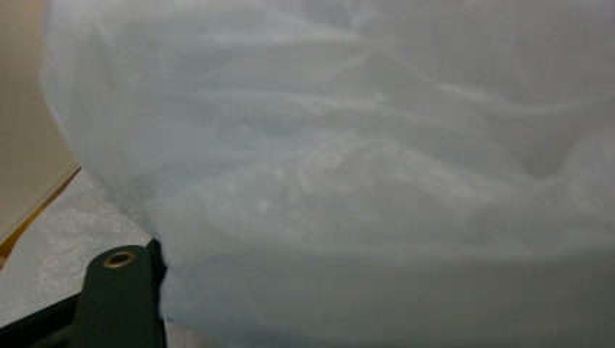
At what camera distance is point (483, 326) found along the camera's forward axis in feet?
0.30

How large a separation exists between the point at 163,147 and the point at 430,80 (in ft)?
0.50

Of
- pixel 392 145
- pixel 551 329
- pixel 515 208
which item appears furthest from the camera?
pixel 392 145

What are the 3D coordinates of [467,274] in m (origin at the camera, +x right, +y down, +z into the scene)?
(0.053, 0.033, 0.103)

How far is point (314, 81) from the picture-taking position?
187 millimetres

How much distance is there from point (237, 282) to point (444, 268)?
0.07 metres

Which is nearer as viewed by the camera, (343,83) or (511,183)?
(511,183)

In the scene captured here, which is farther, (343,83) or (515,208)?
(343,83)

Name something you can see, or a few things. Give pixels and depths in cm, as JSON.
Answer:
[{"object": "translucent plastic bag", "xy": [363, 180], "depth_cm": 13.8}]

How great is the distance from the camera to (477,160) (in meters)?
0.15

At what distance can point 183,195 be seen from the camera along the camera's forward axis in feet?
0.40

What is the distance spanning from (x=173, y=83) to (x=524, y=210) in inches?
7.58

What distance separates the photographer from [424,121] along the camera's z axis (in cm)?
16.8

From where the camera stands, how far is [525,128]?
160mm

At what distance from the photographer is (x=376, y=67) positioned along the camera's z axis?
18.9 cm

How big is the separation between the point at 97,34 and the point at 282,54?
118 mm

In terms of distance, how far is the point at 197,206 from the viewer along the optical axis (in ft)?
0.36

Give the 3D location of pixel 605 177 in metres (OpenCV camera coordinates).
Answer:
(0.121, 0.002, 0.127)
